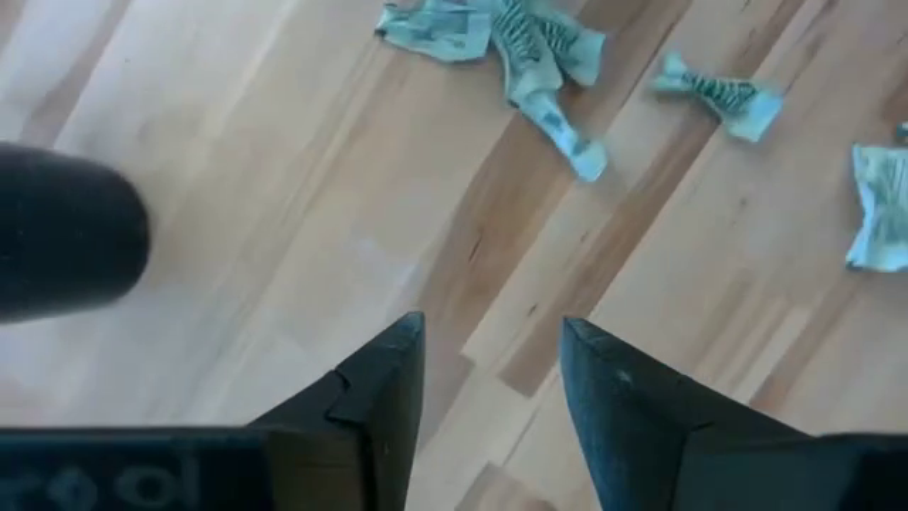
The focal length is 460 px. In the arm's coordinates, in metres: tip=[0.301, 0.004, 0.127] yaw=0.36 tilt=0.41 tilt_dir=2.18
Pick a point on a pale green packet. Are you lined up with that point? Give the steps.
Pale green packet: pixel (745, 104)
Going straight down, the gripper lands at: (505, 307)
Gap right in the picture: about 0.114 m
Gap up in the picture: about 0.097 m
Picture right, in the arm's axes = (cos(yaw), sin(yaw)) = (cos(0.36), sin(0.36)) = (0.936, 0.352)
Picture up, in the arm's axes = (-sin(yaw), cos(yaw)) = (-0.352, 0.936)
Move = gap right * picture right + gap up * picture up = 0.114 * (0.936, 0.352) + 0.097 * (-0.352, 0.936) = (0.073, 0.131) m
Target = tip + move = (0.301, 0.004) + (0.073, 0.131) = (0.374, 0.135) m
Distance to move = sqrt(0.073^2 + 0.131^2) = 0.150 m
Lined up (within 0.02 m)? 0.150 >= 0.02, so no
